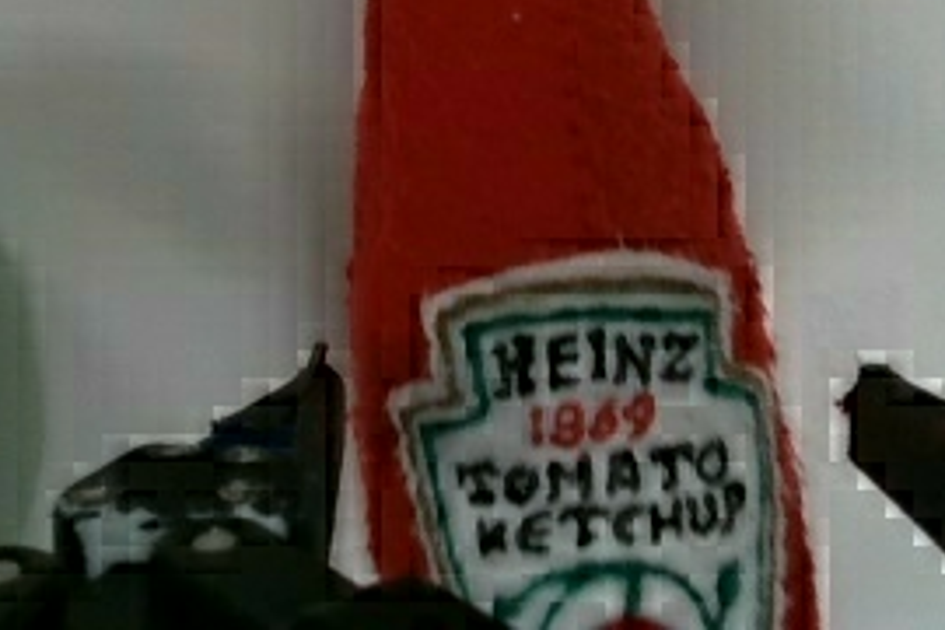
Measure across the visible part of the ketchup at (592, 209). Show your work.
Real size ≈ 5.6 cm
Opposite edges: (353, 215), (731, 207)
Size in the image = √((731 - 353)² + (215 - 207)²) = 378 px
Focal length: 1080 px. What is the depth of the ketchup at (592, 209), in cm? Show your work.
Distance from the camera = focal length × real size / size in the image = 1080 × 5.6 / 378 = 16.0 cm
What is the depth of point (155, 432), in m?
0.208
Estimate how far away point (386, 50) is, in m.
0.167
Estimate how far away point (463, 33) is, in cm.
16.4
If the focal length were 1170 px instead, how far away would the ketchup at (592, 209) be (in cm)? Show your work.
Distance from the camera = focal length × real size / size in the image = 1170 × 5.6 / 378 = 17.3 cm
